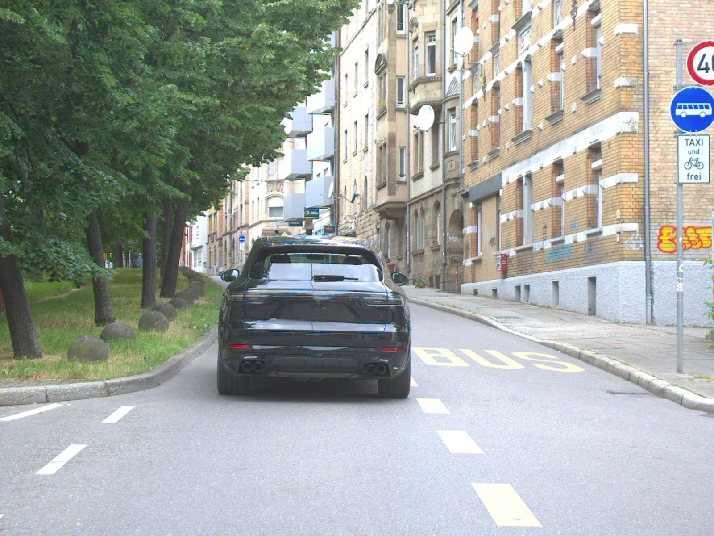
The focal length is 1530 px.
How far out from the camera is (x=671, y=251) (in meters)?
33.3

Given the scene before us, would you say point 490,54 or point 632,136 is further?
point 490,54

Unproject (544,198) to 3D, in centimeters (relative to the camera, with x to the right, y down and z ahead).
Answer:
(528, -195, 4315)

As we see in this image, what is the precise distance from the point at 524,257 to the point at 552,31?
7.07m

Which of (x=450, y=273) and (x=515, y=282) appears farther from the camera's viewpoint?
(x=450, y=273)

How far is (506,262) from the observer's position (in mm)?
48487

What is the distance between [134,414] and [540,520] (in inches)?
236

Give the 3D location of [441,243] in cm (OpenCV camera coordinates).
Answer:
(333, -96, 6076)

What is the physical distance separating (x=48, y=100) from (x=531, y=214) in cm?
2764

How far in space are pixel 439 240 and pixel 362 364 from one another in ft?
158

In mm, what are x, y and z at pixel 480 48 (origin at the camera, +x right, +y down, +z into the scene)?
(4038, -7139, 50124)

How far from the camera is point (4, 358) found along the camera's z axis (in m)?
18.8

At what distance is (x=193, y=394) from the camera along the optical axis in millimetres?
15994

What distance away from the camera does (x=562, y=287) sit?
3985 cm

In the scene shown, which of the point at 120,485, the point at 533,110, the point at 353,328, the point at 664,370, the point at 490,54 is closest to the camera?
the point at 120,485

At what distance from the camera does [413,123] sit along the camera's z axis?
2591 inches

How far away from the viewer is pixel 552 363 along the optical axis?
22.7 meters

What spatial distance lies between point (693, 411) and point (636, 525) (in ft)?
26.0

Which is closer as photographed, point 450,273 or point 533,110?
point 533,110

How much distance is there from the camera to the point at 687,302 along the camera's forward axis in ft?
109

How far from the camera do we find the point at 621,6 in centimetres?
3438

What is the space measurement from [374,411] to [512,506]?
18.2 ft

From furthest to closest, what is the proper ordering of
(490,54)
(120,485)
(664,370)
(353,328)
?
(490,54)
(664,370)
(353,328)
(120,485)
